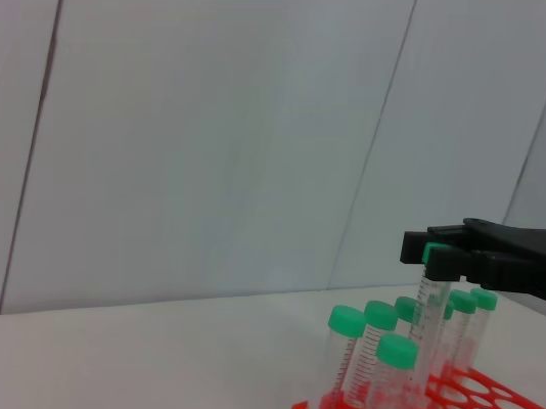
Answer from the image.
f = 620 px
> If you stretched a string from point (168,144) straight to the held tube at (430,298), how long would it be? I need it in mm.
280 mm
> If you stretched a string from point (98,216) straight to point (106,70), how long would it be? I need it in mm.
126 mm
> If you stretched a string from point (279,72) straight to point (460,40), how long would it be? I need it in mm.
278 mm
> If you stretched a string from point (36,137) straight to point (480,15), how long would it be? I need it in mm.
547 mm
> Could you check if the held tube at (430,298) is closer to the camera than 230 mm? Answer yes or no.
no
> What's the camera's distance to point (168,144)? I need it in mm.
557 mm
